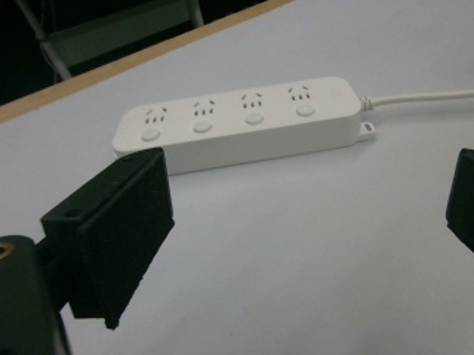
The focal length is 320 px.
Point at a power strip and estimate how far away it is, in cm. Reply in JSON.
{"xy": [258, 123], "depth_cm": 25.8}
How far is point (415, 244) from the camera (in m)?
0.201
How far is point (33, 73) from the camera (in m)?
1.431
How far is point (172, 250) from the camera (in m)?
0.215
